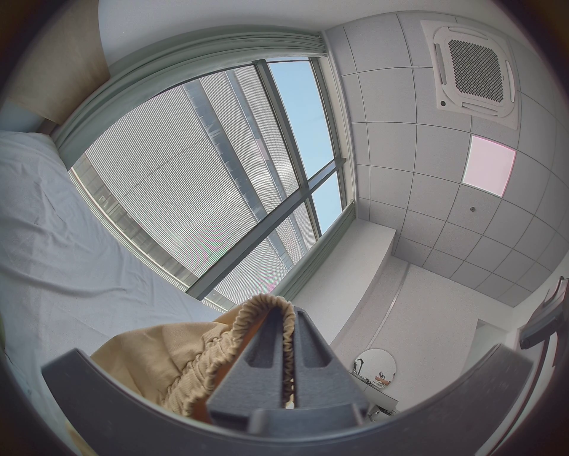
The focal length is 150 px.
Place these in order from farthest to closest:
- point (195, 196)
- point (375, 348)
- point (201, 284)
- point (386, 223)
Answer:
1. point (386, 223)
2. point (375, 348)
3. point (201, 284)
4. point (195, 196)

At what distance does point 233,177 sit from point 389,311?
2921 millimetres

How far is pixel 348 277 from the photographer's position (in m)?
2.040

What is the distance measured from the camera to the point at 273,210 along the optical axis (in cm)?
167.0

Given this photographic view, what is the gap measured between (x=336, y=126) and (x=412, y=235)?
2.090 meters

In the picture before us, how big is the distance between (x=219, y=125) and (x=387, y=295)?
3247mm

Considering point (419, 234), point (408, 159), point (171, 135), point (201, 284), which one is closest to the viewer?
point (171, 135)

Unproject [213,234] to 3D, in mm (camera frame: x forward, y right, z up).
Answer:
(1263, -617, -57)

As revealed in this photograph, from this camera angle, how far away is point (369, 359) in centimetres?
161.8

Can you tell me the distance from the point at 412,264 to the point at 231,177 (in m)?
3.355

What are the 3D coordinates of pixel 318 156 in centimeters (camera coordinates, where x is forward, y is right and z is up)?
(195.3, 47.0, 98.2)

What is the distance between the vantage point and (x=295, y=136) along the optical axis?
1571mm

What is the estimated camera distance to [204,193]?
3.617ft

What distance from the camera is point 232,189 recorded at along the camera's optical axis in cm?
126.3

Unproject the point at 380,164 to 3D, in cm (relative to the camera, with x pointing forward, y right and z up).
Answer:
(179.0, 131.1, 87.6)

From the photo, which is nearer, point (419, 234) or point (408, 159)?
point (408, 159)

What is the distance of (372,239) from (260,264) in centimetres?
189.5

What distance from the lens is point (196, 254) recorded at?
1.198m

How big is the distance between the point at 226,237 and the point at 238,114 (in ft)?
3.527

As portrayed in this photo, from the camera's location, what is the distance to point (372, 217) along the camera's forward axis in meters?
2.538

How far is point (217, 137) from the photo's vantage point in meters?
1.026

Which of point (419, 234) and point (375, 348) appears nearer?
point (375, 348)

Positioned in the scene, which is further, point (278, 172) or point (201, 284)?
point (278, 172)
